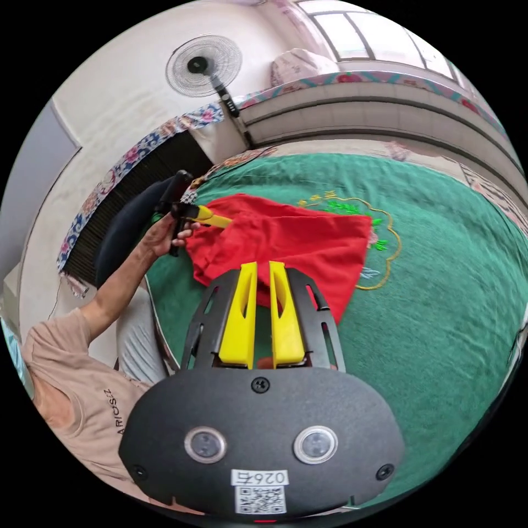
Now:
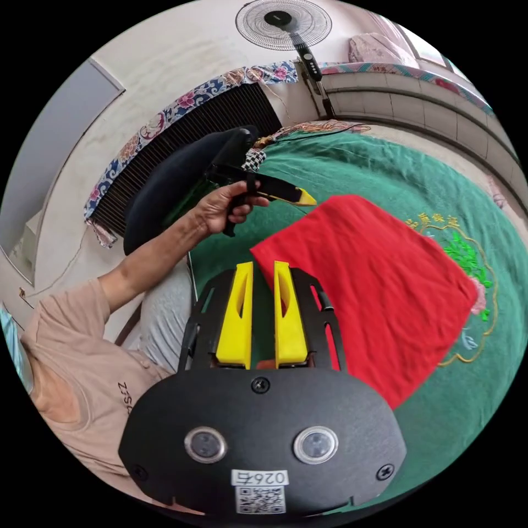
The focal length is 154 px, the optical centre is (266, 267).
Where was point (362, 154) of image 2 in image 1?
[263, 174]
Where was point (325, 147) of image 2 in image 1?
[239, 177]
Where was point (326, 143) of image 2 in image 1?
[239, 173]
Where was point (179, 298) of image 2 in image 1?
[141, 316]
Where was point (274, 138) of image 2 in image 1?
[205, 178]
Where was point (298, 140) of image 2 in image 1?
[222, 175]
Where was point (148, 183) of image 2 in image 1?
[109, 232]
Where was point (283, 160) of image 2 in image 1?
[210, 195]
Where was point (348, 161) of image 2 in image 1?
[254, 183]
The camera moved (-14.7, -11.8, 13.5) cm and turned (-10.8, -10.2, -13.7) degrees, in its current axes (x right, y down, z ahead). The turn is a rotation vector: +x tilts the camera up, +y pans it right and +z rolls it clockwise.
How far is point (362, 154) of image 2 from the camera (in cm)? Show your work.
In image 1: (263, 174)
Lens distortion: too large to triangulate
Estimated depth ≈ 42.3 cm
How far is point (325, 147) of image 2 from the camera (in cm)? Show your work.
In image 1: (239, 177)
Lens distortion: too large to triangulate
Estimated depth ≈ 54.0 cm
